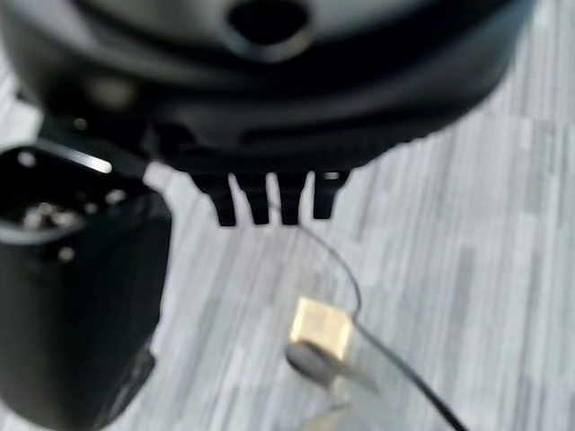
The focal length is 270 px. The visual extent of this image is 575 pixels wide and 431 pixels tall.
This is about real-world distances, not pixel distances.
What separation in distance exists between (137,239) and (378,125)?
0.069 meters

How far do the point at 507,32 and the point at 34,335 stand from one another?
13.1 centimetres

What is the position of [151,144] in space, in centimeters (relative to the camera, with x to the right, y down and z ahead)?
(-3.1, -1.8, 6.2)

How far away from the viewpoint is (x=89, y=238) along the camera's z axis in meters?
0.063

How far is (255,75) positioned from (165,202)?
5.5 centimetres

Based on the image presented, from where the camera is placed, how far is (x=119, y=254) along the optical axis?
71 millimetres

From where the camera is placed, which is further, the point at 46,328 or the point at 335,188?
the point at 335,188

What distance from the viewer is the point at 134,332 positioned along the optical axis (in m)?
0.088

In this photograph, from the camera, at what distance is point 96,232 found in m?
0.064

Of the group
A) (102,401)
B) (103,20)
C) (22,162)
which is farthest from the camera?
(102,401)

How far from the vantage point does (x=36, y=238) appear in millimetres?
61

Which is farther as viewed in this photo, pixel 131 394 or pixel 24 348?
pixel 131 394

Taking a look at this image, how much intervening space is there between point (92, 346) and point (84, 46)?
0.074 metres

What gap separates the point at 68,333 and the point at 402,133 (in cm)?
9.8

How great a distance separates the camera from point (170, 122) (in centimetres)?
5.4

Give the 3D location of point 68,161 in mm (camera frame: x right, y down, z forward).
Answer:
(-57, -17, 71)

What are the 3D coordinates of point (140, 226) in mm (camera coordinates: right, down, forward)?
(-41, 1, 77)

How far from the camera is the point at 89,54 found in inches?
1.81

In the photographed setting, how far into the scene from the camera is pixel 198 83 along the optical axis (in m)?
0.046

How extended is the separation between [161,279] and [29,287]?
0.034 metres

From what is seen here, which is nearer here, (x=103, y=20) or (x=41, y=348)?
(x=103, y=20)

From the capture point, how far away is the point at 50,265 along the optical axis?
0.211 feet

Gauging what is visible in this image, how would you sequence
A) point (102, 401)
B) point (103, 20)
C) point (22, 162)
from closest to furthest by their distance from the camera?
point (103, 20), point (22, 162), point (102, 401)
